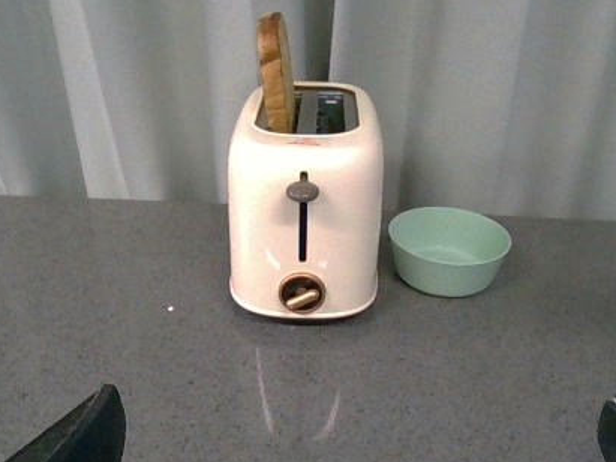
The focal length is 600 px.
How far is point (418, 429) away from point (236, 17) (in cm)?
44.9

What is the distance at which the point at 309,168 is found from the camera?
0.454 metres

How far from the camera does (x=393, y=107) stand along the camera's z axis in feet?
2.312

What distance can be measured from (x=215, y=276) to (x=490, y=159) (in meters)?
0.350

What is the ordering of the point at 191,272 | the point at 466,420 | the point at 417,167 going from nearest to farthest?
the point at 466,420 < the point at 191,272 < the point at 417,167

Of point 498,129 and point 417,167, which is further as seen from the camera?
point 417,167

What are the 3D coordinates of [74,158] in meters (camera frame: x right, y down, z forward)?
(-0.295, -0.091, 0.760)

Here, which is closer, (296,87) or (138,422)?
(138,422)

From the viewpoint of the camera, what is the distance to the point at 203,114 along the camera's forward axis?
2.383ft

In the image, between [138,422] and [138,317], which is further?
[138,317]

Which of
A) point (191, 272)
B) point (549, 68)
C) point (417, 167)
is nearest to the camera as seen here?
point (191, 272)

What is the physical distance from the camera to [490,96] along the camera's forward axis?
675mm

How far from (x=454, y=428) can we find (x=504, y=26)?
0.425 m

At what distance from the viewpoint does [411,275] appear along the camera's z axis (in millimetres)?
577

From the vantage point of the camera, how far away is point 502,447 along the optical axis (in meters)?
0.404

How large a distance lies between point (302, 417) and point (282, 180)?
17.7 cm

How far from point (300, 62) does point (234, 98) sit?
0.276 ft

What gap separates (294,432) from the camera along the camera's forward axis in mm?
414

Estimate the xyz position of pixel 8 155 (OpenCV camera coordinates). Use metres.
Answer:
(-0.370, -0.093, 0.743)

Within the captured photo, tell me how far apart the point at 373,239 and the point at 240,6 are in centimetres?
29.2

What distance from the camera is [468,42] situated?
655 mm

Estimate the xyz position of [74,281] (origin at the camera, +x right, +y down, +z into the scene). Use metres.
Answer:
(-0.234, 0.050, 0.594)

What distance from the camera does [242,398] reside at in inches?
17.52
